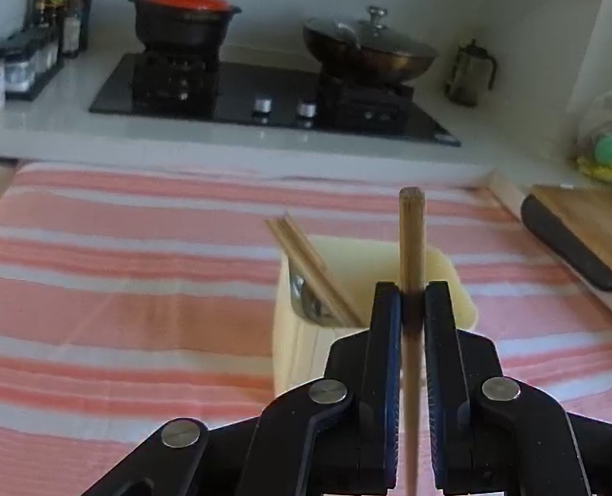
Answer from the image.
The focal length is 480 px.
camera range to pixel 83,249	55.2 centimeters.
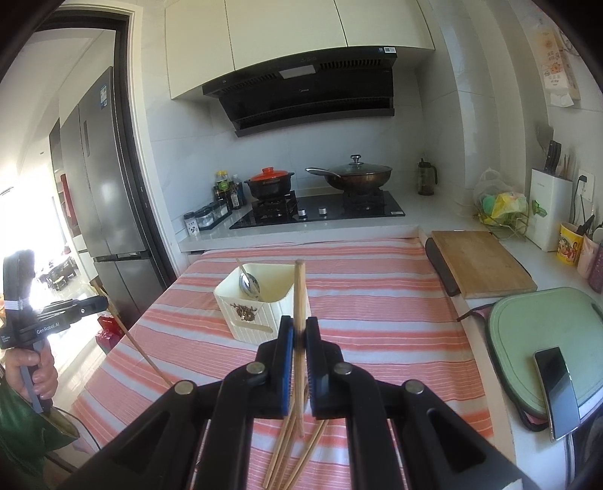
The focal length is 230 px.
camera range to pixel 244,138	123.8 centimeters.
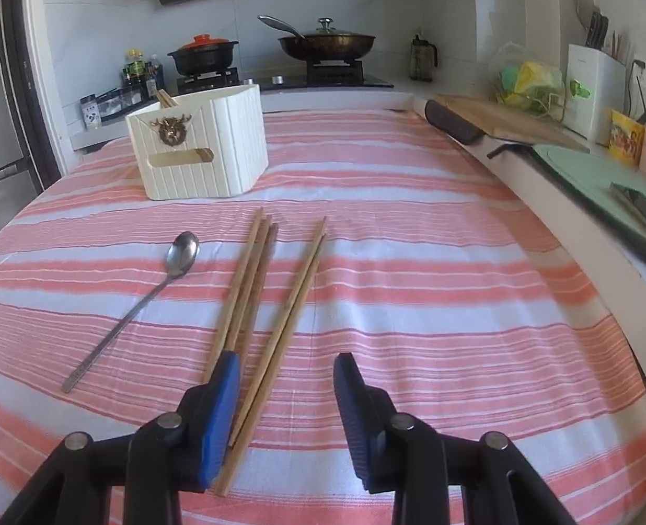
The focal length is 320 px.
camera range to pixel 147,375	17.8 centimeters.
